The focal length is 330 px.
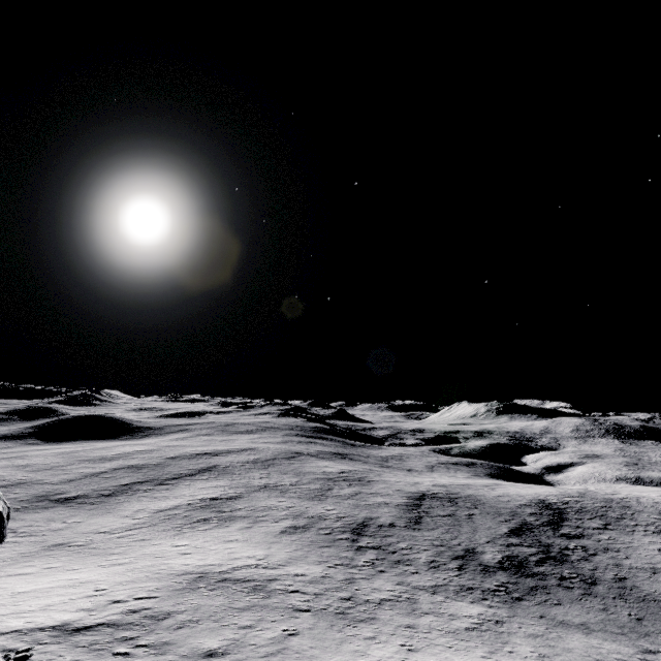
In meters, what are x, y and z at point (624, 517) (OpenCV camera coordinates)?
(40.81, 26.04, 45.91)

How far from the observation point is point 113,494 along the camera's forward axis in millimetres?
53875

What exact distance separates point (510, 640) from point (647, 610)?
15311 mm

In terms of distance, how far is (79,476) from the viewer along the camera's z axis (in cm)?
6406

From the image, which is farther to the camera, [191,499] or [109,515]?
[191,499]

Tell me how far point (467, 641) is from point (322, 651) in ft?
31.5

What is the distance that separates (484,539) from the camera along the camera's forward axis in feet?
124

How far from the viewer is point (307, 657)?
16.2 meters

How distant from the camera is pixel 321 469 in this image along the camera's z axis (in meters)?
69.8

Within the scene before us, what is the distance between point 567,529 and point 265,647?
42.6m

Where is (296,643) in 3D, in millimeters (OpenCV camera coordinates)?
(-1744, 16286, 17172)

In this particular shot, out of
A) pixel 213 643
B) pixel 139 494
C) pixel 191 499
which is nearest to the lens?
pixel 213 643

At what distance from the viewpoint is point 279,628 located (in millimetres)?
18484

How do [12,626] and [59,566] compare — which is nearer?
[12,626]

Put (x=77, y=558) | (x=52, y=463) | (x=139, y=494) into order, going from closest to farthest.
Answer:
(x=77, y=558) → (x=139, y=494) → (x=52, y=463)

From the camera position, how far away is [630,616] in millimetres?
25797

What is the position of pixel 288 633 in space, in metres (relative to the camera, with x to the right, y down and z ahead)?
(-2.28, 16.54, 18.03)

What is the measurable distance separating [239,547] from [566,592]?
2912 cm

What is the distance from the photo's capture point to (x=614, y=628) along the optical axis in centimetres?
2417

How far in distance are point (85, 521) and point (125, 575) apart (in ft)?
84.9

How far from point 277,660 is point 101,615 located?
10.6m

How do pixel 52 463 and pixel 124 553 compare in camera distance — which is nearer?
pixel 124 553

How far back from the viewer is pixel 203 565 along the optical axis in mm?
26438
